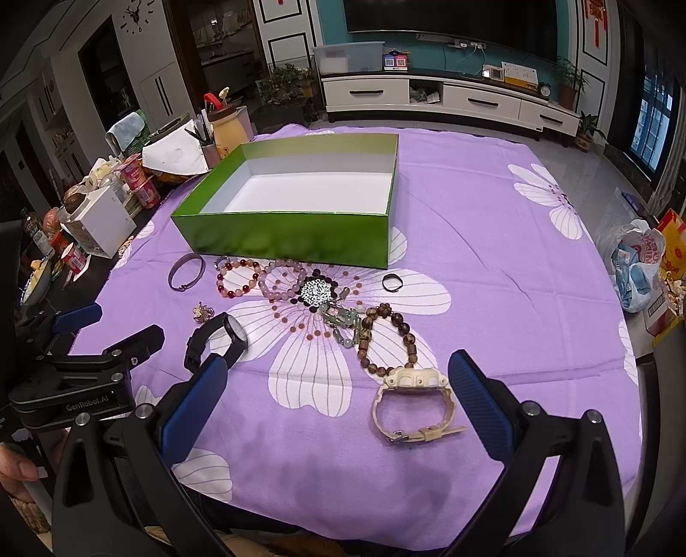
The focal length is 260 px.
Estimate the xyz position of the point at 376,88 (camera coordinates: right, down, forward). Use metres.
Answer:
(0.259, -1.313, 1.470)

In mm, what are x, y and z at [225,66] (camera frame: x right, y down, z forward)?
(-1436, -2671, 2281)

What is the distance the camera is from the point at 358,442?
0.595ft

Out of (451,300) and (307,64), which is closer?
(451,300)

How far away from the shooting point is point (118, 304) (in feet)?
1.010

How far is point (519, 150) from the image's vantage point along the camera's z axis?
0.448 meters

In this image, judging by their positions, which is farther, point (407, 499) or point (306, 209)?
point (306, 209)

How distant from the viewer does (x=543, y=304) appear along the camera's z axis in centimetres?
22.7

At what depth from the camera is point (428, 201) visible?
35.1 centimetres

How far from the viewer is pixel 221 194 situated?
1.267 feet

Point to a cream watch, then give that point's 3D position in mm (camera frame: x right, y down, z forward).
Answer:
[413,405], at (62, 105, 195)

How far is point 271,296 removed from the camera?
27.8 centimetres

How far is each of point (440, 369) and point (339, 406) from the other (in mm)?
93

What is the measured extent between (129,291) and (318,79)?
1921 mm

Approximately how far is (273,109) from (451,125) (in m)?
1.301

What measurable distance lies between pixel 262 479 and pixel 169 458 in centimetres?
15.9

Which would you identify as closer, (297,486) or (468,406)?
(468,406)

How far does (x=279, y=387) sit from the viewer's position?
21.8cm
